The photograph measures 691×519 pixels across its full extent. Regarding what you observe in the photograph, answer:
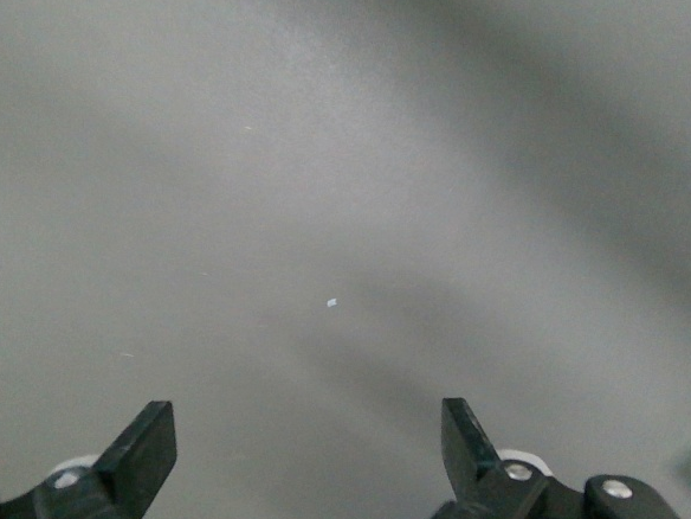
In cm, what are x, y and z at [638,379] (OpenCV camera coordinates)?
(27.2, 11.1, 42.7)

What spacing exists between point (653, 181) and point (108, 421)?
0.583m

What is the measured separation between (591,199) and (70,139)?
484mm

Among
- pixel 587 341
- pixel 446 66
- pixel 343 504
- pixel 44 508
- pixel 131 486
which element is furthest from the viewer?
pixel 343 504

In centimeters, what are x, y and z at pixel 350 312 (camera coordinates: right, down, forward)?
(0.5, 5.0, 44.0)

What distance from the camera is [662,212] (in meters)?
0.395

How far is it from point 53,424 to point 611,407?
58.0 centimetres

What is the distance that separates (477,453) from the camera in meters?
0.116

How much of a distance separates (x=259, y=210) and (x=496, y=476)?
358 mm

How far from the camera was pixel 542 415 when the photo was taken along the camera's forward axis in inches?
17.43

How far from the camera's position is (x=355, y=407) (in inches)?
18.10

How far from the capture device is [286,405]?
46.7cm

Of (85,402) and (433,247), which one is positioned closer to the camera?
(433,247)

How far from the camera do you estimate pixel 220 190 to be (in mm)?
430

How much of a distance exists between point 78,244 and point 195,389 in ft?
0.619

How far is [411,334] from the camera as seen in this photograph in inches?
17.28

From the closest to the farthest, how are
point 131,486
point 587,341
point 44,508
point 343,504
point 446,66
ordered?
point 44,508 → point 131,486 → point 446,66 → point 587,341 → point 343,504

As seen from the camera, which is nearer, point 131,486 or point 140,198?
point 131,486

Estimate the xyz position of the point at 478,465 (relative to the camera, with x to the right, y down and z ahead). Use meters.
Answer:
(0.033, 0.051, 0.115)

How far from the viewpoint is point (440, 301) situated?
1.409ft

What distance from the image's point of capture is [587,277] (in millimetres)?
412

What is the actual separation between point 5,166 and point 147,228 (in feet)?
0.515

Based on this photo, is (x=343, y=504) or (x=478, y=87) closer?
(x=478, y=87)
